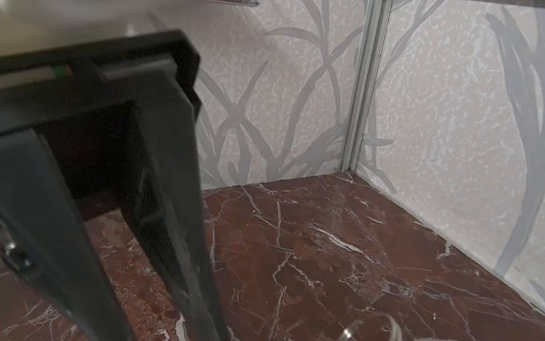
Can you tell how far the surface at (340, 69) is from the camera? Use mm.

About 835 mm

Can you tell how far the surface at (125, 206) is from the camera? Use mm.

About 154 mm

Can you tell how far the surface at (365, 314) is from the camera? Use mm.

About 483 mm

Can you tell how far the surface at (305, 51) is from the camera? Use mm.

About 783 mm

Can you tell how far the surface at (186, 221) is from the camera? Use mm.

About 117 mm

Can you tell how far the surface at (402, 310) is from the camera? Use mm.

About 500 mm

